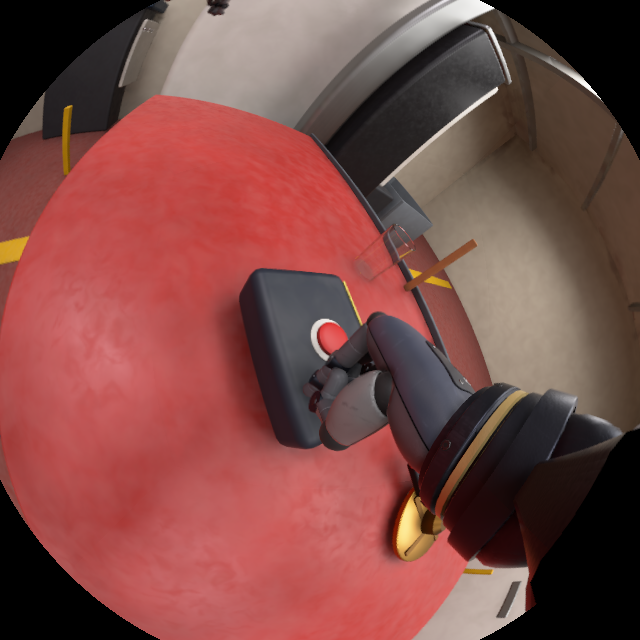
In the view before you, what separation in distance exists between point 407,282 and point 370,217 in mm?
280

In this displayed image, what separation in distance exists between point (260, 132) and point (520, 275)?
5.83 meters

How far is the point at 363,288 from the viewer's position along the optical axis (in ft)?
1.49

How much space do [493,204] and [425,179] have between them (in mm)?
1952

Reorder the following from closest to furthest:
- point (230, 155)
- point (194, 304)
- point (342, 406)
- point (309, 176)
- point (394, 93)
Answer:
point (342, 406) → point (194, 304) → point (230, 155) → point (309, 176) → point (394, 93)

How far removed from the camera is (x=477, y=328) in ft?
14.80

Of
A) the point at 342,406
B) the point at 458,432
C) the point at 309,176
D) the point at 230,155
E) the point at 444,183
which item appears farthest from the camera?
the point at 444,183

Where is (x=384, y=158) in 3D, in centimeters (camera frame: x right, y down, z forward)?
(44.4, -111.2, 114.7)

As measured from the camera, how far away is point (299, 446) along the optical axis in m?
0.17

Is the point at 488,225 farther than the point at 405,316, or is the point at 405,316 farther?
the point at 488,225

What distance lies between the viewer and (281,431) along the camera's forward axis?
0.636 feet

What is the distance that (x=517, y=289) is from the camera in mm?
3601

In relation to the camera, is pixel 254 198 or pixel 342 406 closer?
pixel 342 406

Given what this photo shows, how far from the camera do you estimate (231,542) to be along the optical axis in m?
0.12

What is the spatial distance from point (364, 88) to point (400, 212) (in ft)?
6.29

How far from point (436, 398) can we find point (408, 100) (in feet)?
5.01

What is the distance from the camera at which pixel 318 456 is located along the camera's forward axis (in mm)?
235

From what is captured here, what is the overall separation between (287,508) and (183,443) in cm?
13.8

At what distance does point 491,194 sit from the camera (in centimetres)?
367.4

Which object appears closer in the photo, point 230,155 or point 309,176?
point 230,155

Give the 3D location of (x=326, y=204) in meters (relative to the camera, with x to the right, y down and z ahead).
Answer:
(0.018, -0.326, 0.549)

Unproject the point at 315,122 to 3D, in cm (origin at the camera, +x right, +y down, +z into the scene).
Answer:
(-2.7, -118.7, 91.1)

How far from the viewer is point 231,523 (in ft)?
0.46
